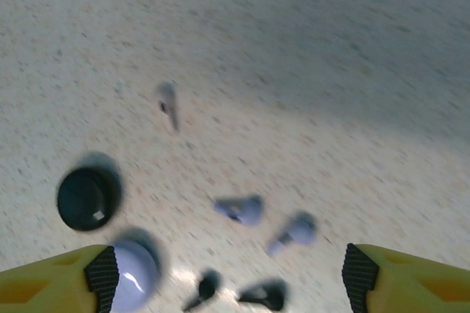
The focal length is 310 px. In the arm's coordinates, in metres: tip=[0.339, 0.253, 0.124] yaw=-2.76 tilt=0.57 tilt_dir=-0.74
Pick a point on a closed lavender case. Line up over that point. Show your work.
Closed lavender case: at (132, 275)
Spot straight below the gripper: (275, 205)
Error right in the picture ≈ -0.094 m
Error up in the picture ≈ -0.049 m
Picture right, in the arm's axes = (cos(yaw), sin(yaw)) = (cos(-2.76), sin(-2.76)) = (-0.928, -0.372)
Picture up, in the arm's axes = (-sin(yaw), cos(yaw)) = (0.372, -0.928)
Move = error right × picture right + error up × picture up = -0.094 × (-0.928, -0.372) + (-0.049) × (0.372, -0.928) = (0.069, 0.080) m
New position = tip + move = (0.339, 0.253) + (0.069, 0.080) = (0.408, 0.333) m
Length of the move = √(0.069² + 0.080²) = 0.106 m
Lined up already (within 0.02 m)? 0.106 ≥ 0.02, so no
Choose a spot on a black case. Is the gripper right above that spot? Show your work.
Black case: at (90, 199)
Spot straight below the gripper: (275, 205)
Error right in the picture ≈ -0.126 m
Error up in the picture ≈ 0.002 m
Picture right, in the arm's axes = (cos(yaw), sin(yaw)) = (cos(-2.76), sin(-2.76)) = (-0.928, -0.372)
Picture up, in the arm's axes = (-sin(yaw), cos(yaw)) = (0.372, -0.928)
Move = error right × picture right + error up × picture up = -0.126 × (-0.928, -0.372) + 0.002 × (0.372, -0.928) = (0.118, 0.045) m
New position = tip + move = (0.339, 0.253) + (0.118, 0.045) = (0.457, 0.298) m
Length of the move = √(0.118² + 0.045²) = 0.126 m
Lined up (within 0.02 m)? 0.126 ≥ 0.02, so no
